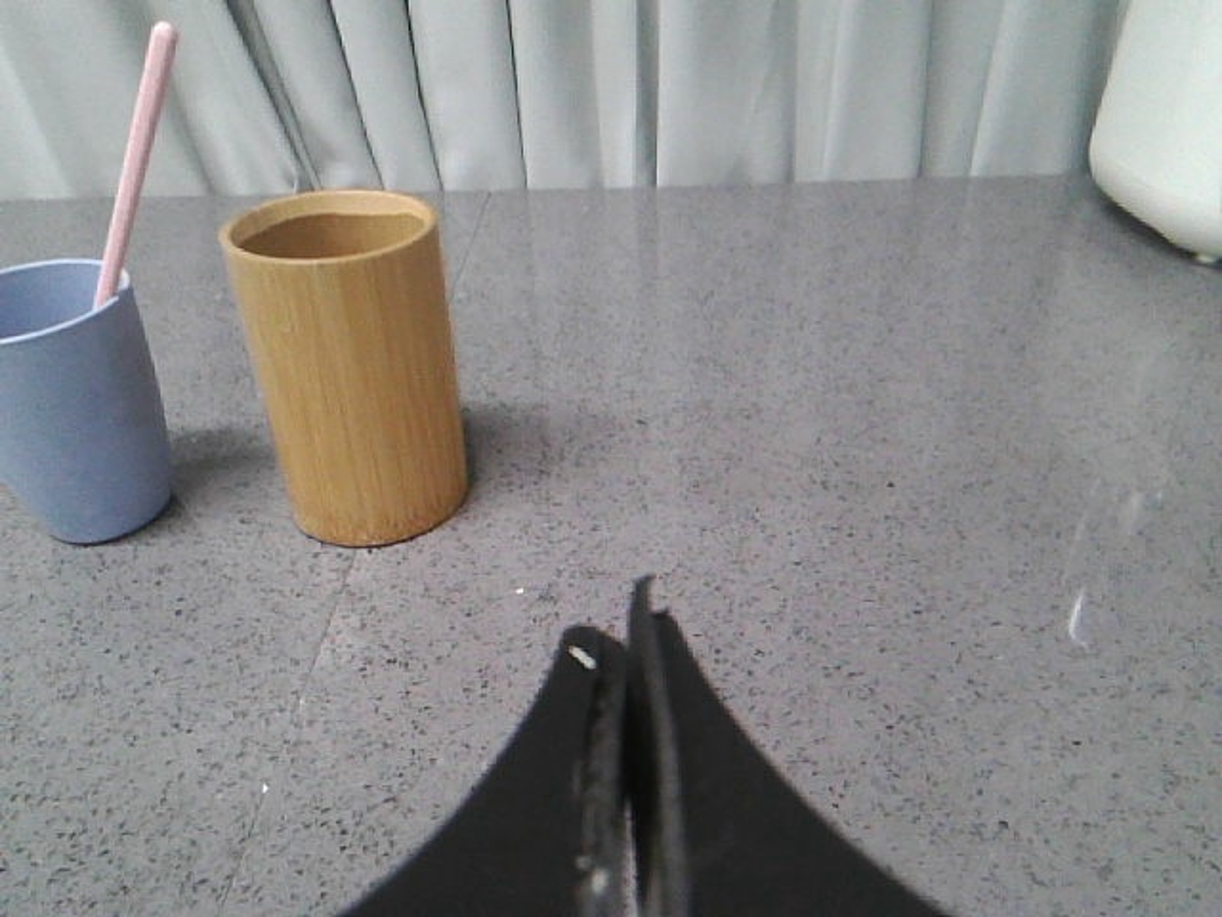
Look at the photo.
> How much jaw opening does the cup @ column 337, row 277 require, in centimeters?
About 7.8 cm
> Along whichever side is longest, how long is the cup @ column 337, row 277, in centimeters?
About 15.1 cm
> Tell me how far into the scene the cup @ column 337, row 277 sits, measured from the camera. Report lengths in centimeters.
About 33.9 cm
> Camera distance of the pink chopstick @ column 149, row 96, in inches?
About 12.8 in
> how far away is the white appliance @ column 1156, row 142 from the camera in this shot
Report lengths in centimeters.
About 61.0 cm
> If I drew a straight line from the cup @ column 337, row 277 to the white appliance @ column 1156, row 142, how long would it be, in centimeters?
About 54.2 cm
